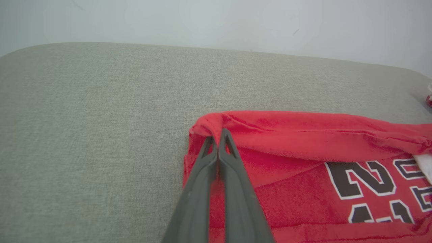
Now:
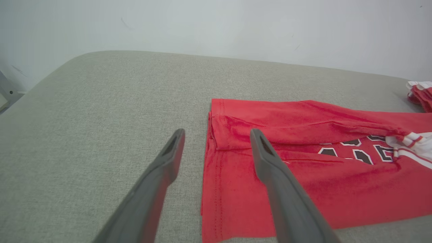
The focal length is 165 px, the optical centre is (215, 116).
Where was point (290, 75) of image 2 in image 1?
[295, 75]
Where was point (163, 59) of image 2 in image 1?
[123, 56]
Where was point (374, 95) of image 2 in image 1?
[394, 100]
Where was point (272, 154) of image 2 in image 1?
on the gripper
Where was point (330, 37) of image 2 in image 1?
[335, 19]
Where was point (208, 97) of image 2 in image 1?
[184, 123]
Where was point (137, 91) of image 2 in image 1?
[75, 120]
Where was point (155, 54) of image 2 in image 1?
[112, 48]
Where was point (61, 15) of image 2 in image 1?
out of view
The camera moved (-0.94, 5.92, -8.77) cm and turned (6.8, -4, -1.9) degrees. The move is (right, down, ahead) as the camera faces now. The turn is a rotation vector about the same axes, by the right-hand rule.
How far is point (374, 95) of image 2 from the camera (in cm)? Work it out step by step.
In image 1: (394, 100)
Lens distortion: too large to triangulate
Depth ~ 33.6 cm
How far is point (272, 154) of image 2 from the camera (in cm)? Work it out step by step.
In image 1: it moves with the camera, so can't triangulate
Depth ~ 8.2 cm
